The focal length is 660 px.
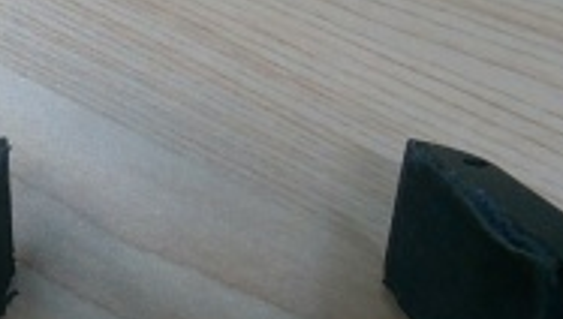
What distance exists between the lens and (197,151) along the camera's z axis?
117 millimetres

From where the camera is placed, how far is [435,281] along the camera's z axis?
0.283ft

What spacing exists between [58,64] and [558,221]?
3.44 inches

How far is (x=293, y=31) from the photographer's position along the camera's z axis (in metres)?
0.13

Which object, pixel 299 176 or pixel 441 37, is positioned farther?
pixel 441 37

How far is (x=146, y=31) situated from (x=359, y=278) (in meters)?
0.06

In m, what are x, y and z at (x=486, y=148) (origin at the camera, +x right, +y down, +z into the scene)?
(0.036, -0.002, 0.128)

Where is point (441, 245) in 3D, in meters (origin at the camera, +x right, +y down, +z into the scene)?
(0.019, 0.010, 0.085)

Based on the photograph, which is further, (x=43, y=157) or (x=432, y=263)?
(x=43, y=157)

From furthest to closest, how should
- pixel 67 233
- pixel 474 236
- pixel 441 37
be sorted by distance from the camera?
pixel 441 37 → pixel 67 233 → pixel 474 236

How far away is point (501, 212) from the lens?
0.08 m

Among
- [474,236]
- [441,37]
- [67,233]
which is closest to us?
[474,236]

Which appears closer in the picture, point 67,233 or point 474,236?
point 474,236

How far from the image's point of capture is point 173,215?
110 mm

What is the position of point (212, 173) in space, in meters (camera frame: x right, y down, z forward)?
(-0.012, 0.002, 0.115)

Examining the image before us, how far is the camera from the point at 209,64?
12.7 centimetres

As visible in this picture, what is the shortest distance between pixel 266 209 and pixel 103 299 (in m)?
0.03

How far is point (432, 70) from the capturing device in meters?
0.14

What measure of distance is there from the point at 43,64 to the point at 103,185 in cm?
2.9

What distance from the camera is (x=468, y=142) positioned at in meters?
0.13

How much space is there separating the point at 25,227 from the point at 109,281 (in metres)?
0.02

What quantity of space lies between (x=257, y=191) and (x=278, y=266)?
0.045 ft

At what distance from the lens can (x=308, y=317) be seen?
106mm
